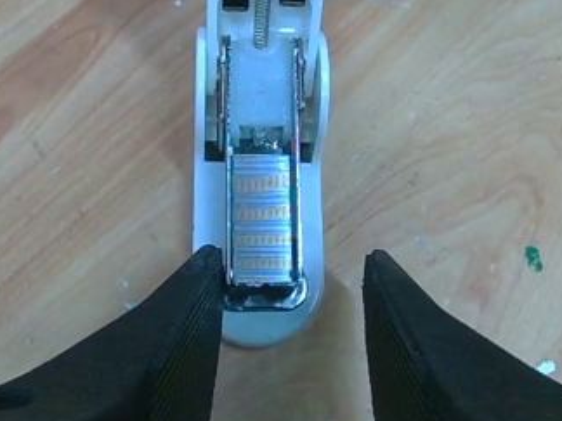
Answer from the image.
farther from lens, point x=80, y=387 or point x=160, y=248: Point x=160, y=248.
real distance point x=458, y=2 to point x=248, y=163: 7.7 cm.
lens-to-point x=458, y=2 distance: 18.7 cm.
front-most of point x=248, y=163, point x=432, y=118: Point x=248, y=163.
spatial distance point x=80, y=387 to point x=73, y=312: 7.9 cm.
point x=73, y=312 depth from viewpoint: 15.8 cm.
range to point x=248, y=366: 15.9 cm.
